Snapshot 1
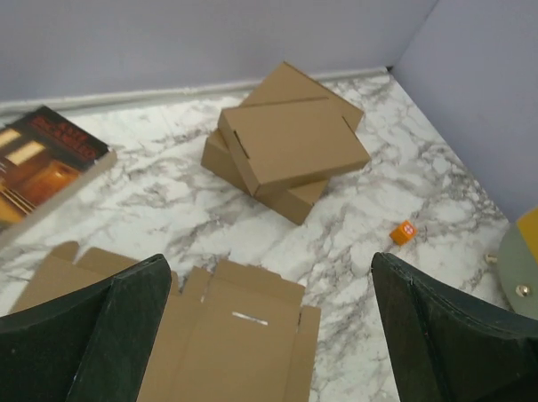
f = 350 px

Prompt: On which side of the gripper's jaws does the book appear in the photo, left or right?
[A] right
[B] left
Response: B

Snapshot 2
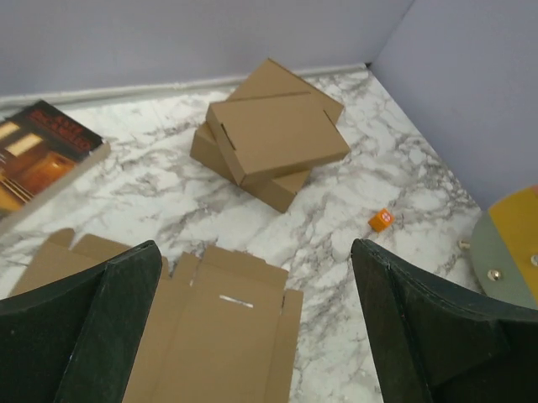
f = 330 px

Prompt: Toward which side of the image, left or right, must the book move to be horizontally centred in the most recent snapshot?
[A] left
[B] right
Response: B

